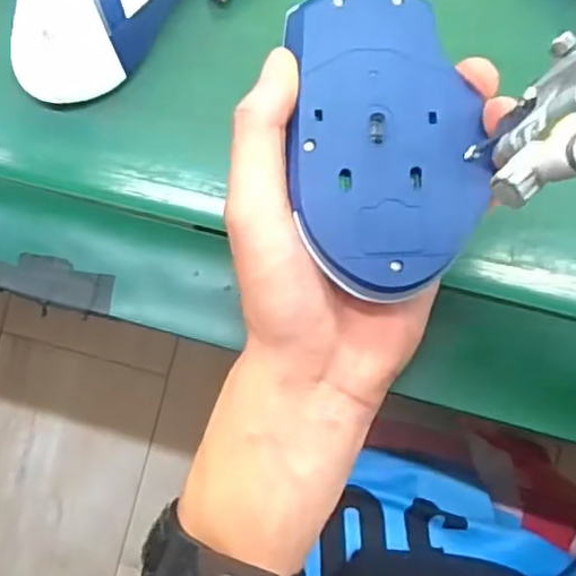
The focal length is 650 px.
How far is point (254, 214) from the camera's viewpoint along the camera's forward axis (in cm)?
24.0

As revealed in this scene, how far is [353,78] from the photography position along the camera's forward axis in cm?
25.0

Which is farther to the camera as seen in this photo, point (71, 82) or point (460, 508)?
point (460, 508)

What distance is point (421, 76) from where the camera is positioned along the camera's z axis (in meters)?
0.254

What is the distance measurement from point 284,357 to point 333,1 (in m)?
0.133

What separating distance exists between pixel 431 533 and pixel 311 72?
13.75 inches

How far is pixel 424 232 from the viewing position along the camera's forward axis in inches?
9.73

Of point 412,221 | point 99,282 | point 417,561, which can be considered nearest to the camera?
point 412,221

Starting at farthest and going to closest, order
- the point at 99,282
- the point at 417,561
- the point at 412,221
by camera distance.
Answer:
the point at 417,561, the point at 99,282, the point at 412,221

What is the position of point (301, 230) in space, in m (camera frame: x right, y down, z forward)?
(0.004, -0.020, 0.241)

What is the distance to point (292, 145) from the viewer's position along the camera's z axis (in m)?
0.243

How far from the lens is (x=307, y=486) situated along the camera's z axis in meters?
0.258

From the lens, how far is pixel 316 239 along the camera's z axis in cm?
23.9

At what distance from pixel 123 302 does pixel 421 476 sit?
27.2 cm

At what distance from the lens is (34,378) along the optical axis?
106.1 centimetres

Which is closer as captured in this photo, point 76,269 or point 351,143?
point 351,143

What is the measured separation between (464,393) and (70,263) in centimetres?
19.3

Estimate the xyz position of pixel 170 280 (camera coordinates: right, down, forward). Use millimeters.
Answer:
(-56, -3, 302)

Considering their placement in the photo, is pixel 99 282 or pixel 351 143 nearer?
pixel 351 143

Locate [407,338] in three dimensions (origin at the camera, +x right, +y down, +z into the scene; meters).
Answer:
(0.045, 0.021, 0.265)

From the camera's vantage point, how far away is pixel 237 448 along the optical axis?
0.258 meters

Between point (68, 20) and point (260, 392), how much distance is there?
193 mm

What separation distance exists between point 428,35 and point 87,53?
0.154m
